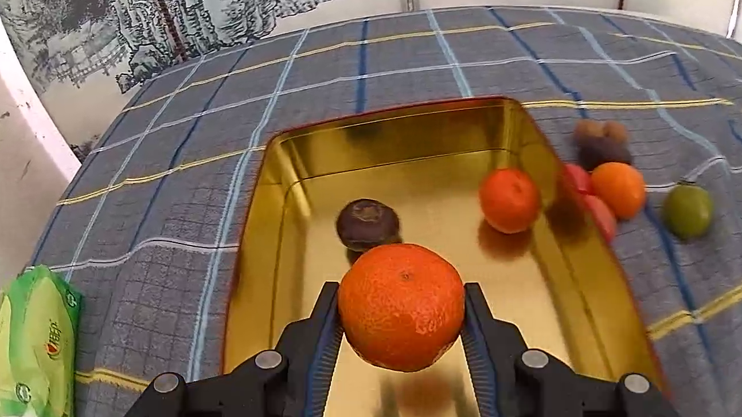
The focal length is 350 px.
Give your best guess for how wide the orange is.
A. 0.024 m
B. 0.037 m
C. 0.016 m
B
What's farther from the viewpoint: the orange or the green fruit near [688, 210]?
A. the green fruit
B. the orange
A
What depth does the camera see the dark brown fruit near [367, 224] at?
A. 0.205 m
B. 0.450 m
A
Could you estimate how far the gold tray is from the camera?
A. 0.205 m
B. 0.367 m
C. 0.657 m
A
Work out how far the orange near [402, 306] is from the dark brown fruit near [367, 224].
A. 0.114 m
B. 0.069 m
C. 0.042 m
A
